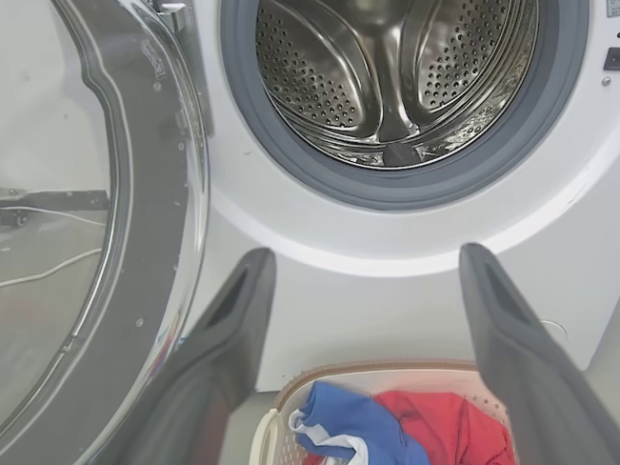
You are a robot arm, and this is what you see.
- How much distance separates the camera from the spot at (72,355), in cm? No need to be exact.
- 33 centimetres
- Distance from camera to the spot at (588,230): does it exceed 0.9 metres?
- nope
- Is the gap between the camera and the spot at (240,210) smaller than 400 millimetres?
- nope
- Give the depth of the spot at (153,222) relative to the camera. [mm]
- 374 millimetres
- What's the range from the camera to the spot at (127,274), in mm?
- 363 millimetres
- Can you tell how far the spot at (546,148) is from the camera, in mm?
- 466 millimetres
